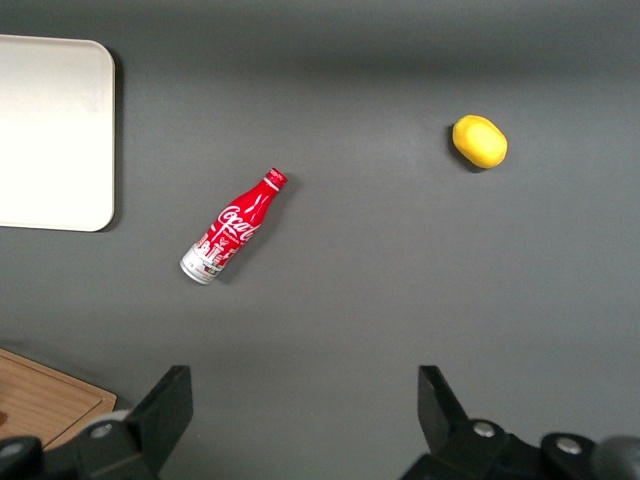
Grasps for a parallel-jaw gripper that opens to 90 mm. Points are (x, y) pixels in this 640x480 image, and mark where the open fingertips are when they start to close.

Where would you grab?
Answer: [[219, 207], [256, 241]]

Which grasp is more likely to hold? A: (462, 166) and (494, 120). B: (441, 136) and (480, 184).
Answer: A

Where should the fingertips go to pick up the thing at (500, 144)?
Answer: [[458, 162], [494, 122]]

